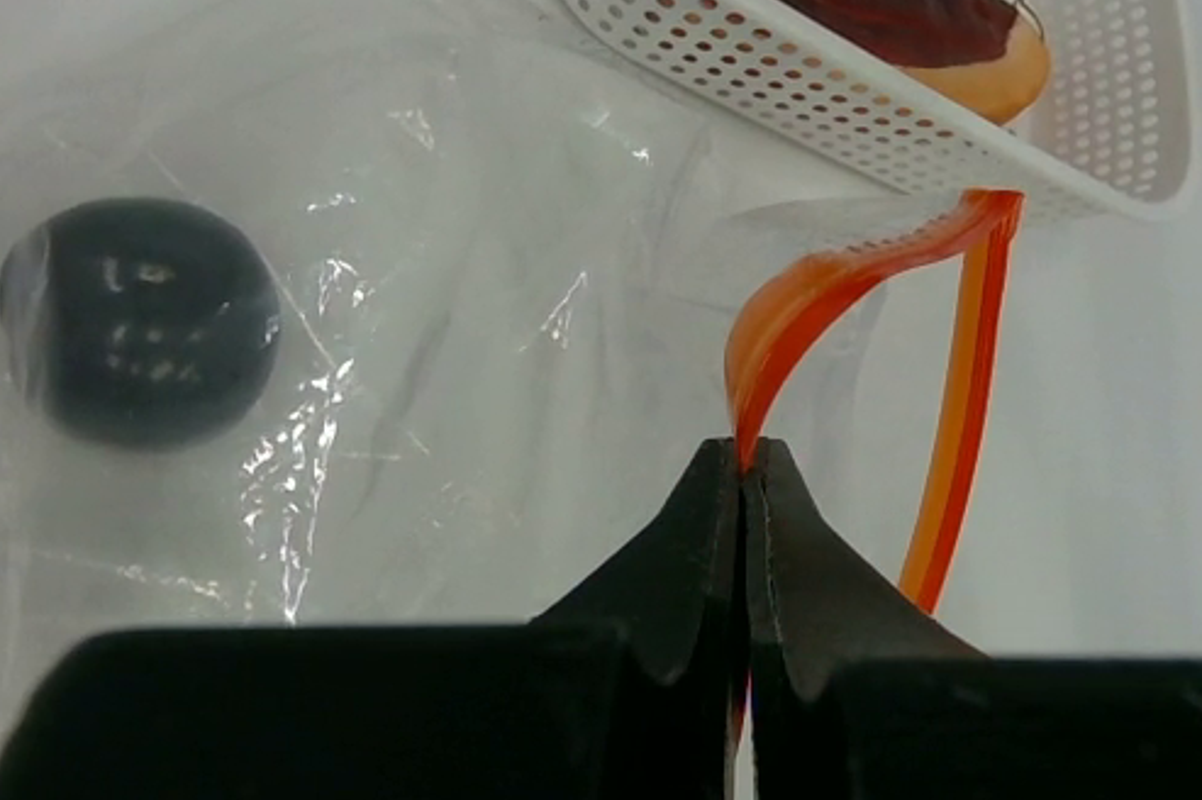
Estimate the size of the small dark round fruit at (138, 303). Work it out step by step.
Real size ≈ 6.4 cm
Edges: (138, 198), (138, 447)
Size in the image = 447 − 198 = 249 px
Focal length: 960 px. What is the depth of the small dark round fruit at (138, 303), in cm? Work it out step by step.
Distance = focal length × real size / size in the image = 960 × 6.4 / 249 = 24.7 cm
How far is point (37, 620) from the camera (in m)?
0.231
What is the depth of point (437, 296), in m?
0.313
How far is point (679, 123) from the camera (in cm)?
39.1
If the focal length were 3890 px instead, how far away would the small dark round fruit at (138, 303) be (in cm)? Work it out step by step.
Distance = focal length × real size / size in the image = 3890 × 6.4 / 249 = 100.0 cm
